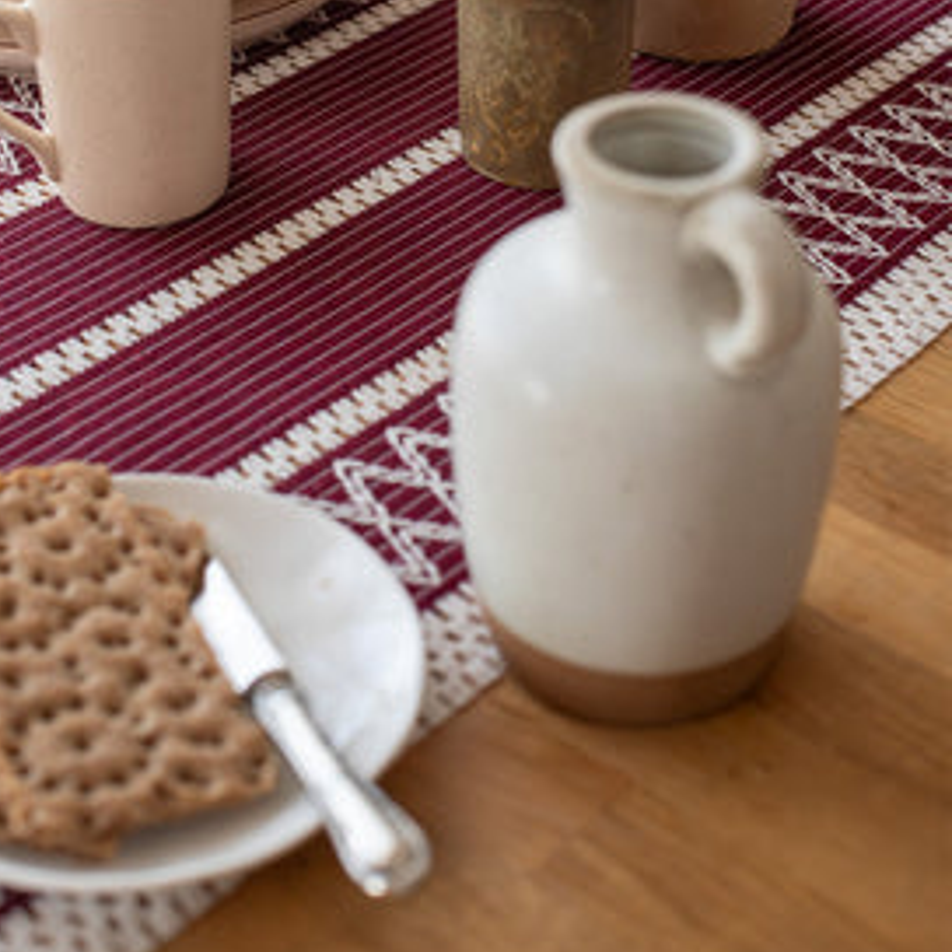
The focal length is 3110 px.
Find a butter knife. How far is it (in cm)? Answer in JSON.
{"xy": [306, 747], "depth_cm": 84.0}
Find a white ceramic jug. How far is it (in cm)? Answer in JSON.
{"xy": [642, 418], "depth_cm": 81.5}
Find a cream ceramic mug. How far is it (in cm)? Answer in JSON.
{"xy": [120, 61], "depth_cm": 105.9}
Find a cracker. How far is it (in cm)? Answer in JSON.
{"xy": [71, 652], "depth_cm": 85.6}
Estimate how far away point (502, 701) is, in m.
0.898
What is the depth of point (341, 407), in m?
1.009
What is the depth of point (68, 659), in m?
0.857
